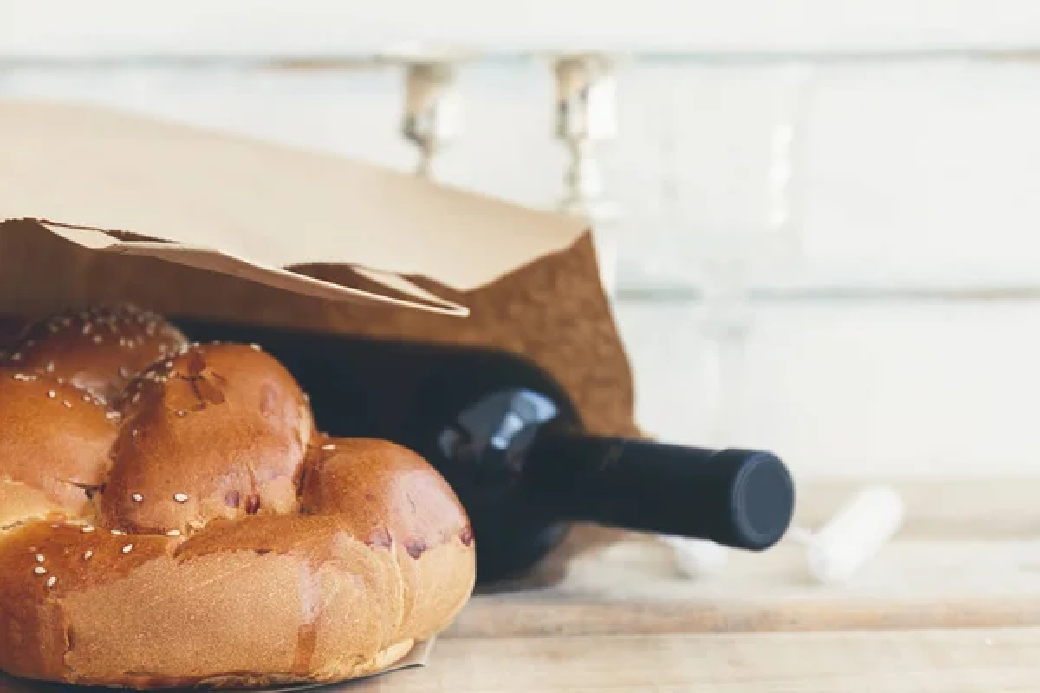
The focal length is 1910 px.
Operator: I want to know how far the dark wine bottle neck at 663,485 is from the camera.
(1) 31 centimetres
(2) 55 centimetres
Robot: (2)
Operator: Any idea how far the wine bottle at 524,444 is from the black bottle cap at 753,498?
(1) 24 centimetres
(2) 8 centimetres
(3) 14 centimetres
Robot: (2)
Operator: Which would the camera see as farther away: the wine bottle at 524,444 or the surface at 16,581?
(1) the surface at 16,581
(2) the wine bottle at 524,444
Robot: (2)
